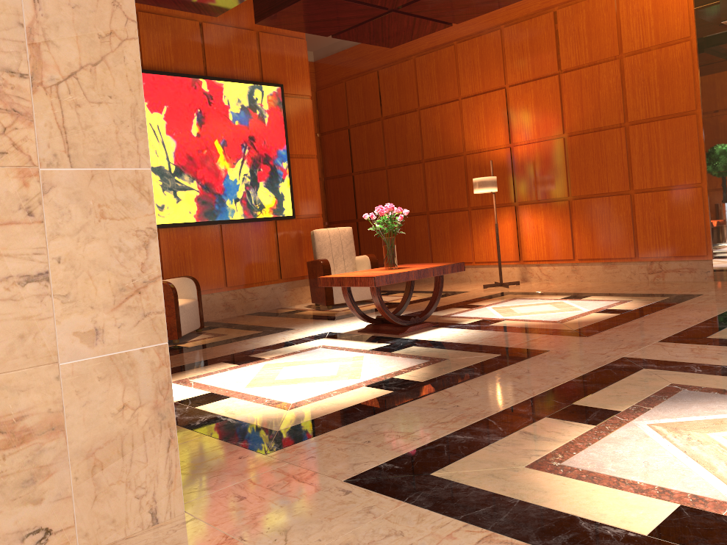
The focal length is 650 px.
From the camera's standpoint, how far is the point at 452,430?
292 centimetres

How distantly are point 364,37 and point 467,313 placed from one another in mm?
3775

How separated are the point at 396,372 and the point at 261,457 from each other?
1.53 m

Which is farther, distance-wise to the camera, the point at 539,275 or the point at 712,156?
the point at 539,275

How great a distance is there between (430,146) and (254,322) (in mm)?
4193

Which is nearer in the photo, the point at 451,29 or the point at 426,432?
the point at 426,432

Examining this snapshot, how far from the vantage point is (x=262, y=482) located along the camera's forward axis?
250 centimetres

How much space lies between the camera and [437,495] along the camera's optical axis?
225 cm

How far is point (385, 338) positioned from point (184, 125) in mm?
3704

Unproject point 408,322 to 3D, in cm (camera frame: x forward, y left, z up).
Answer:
(567, -39, -43)

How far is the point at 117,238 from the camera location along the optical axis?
83.8 inches

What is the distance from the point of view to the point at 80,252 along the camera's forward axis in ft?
6.71

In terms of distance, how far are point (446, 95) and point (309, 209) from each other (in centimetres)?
274

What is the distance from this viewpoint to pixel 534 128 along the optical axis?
849 cm

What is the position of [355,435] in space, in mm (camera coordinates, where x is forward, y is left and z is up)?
(2961, 36, -734)

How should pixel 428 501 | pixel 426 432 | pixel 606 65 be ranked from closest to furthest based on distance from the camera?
pixel 428 501 → pixel 426 432 → pixel 606 65

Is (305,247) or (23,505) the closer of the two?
(23,505)

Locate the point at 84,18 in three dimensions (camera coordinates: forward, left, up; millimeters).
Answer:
(2055, 892, 813)

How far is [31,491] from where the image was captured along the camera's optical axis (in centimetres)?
195

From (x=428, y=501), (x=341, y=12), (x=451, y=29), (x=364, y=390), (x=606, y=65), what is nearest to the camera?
(x=428, y=501)

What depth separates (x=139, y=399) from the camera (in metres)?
2.18

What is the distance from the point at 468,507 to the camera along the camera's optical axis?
6.99ft

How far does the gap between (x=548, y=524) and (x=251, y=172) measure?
6.61m
